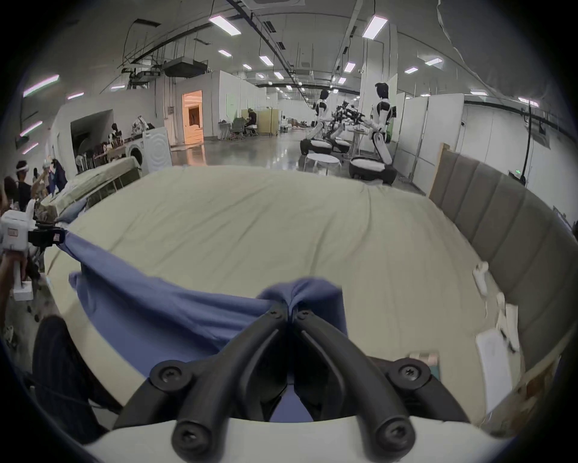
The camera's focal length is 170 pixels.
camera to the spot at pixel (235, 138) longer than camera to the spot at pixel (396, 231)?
Yep.
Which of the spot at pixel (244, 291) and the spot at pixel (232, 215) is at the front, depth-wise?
The spot at pixel (244, 291), I think.
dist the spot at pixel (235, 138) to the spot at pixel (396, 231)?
It's about 727.8 cm.
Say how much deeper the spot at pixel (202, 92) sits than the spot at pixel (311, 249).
Approximately 456.6 cm.
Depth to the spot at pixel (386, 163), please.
Depth: 214.2 cm.
